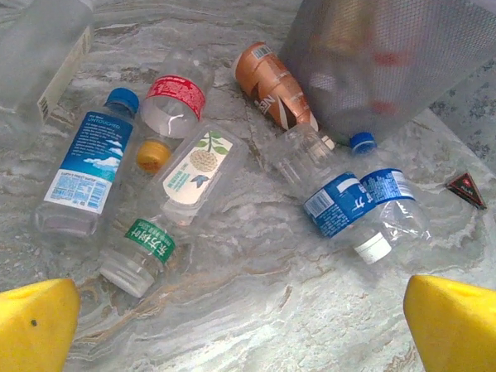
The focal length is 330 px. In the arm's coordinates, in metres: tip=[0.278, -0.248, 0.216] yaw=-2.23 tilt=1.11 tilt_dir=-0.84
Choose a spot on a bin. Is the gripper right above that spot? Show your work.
Bin: pixel (397, 49)
Spot straight below the gripper: (152, 364)
Offset right in the picture: about 0.183 m
Offset up in the picture: about 0.271 m
Picture right, in the arm's axes = (cos(yaw), sin(yaw)) = (cos(-2.23), sin(-2.23)) = (-0.612, -0.790)
Picture up, in the arm's axes = (-sin(yaw), cos(yaw)) = (0.790, -0.612)
Move = offset right * picture right + offset up * picture up = 0.183 * (-0.612, -0.790) + 0.271 * (0.790, -0.612) = (0.102, -0.310) m
Target = tip + move = (0.278, -0.248) + (0.102, -0.310) = (0.380, -0.558) m
Length of the move = sqrt(0.102^2 + (-0.310)^2) = 0.326 m
Lined up (within 0.02 m)? 0.326 >= 0.02, so no
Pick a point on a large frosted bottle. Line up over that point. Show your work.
Large frosted bottle: pixel (28, 57)
Spot straight below the gripper: (152, 364)
Offset right in the picture: about -0.157 m
Offset up in the picture: about 0.232 m
Picture right, in the arm's axes = (cos(yaw), sin(yaw)) = (cos(-2.23), sin(-2.23)) = (-0.612, -0.790)
Picture up, in the arm's axes = (-sin(yaw), cos(yaw)) = (0.790, -0.612)
Move = offset right * picture right + offset up * picture up = -0.157 * (-0.612, -0.790) + 0.232 * (0.790, -0.612) = (0.279, -0.018) m
Target = tip + move = (0.278, -0.248) + (0.279, -0.018) = (0.557, -0.266) m
Length of the move = sqrt(0.279^2 + (-0.018)^2) = 0.280 m
Lined up before moving (within 0.02 m)? 0.280 >= 0.02, so no
